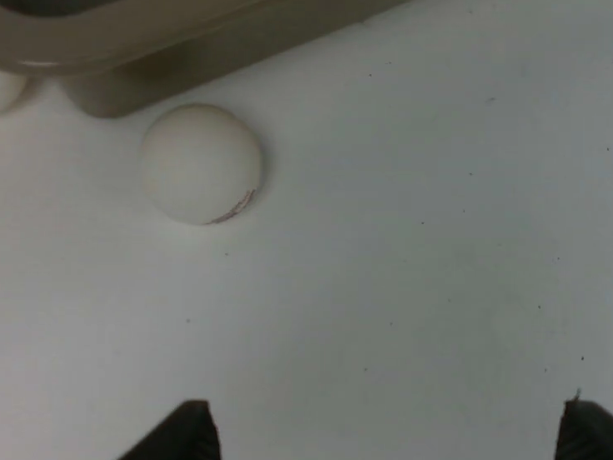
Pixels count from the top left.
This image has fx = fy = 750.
(1) The surface at (515, 132) and the surface at (309, 346): distance, in meters? Just the number.
Solution: 0.128
(2) Which sits in front relative to the camera, the surface at (183, 395) or the surface at (515, 132)?
Solution: surface at (183, 395)
(3) Please report the distance between the lens and the surface at (240, 267). Give it in meters. Just the number.
Solution: 0.267
